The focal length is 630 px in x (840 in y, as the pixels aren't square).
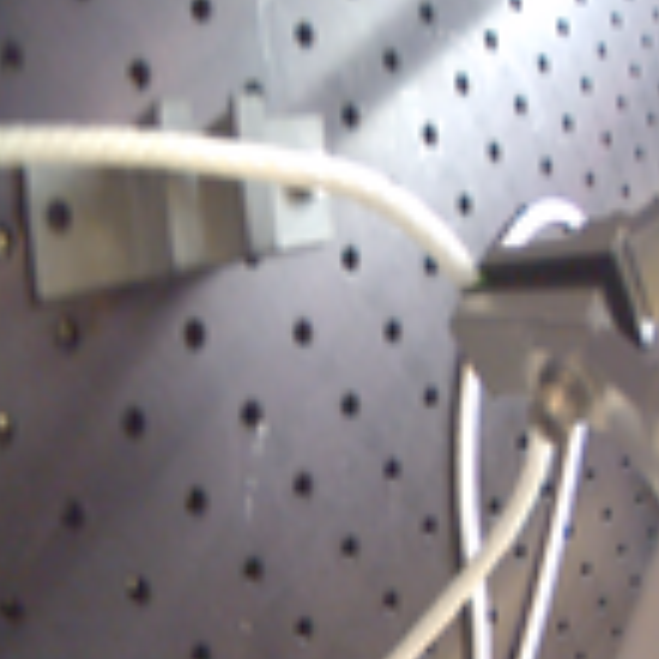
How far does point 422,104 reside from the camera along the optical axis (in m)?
0.212

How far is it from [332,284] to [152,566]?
0.082 m

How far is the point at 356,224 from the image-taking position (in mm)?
196

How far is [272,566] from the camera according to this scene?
18.1cm

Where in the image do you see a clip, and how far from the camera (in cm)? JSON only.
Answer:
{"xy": [182, 212], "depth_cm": 13.4}

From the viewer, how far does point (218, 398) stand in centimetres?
17.1

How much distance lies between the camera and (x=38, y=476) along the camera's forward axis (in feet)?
0.470

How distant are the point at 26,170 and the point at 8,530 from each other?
66 mm

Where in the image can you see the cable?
(326, 176)

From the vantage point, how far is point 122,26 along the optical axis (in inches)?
6.01

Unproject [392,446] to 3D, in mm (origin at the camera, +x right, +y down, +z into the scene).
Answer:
(21, 29, 206)

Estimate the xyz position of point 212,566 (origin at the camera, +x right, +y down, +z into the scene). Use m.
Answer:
(-0.033, 0.050, 0.170)

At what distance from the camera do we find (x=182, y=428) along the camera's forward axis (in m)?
0.165

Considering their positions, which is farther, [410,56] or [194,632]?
[410,56]

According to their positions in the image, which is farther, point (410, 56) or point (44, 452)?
point (410, 56)

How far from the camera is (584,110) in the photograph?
270 mm

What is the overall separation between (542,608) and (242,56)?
8.02 inches

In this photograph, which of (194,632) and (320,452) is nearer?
(194,632)

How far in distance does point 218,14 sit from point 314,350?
0.259ft
